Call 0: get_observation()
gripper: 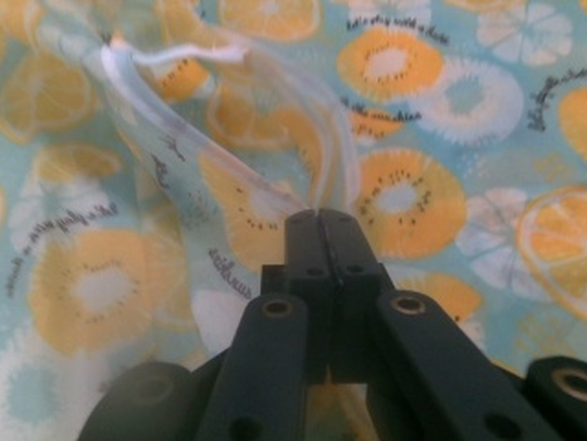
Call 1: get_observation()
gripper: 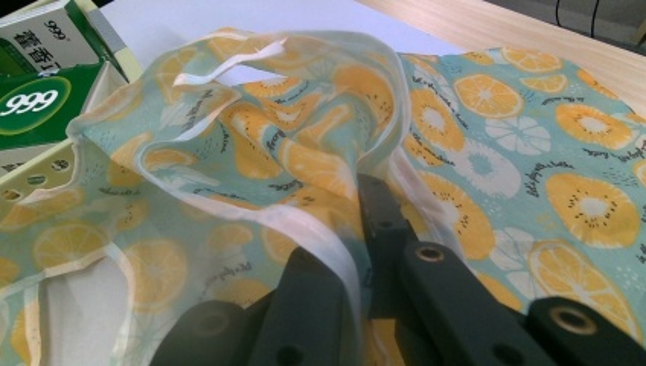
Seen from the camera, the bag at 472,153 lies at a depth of 221 mm.
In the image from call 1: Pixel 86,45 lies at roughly 257 mm from the camera.
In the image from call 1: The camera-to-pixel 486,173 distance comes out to 212 mm.
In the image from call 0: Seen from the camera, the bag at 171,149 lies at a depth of 143 mm.
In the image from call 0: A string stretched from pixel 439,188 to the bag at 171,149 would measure 105 mm.
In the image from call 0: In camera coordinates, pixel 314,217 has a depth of 112 mm.
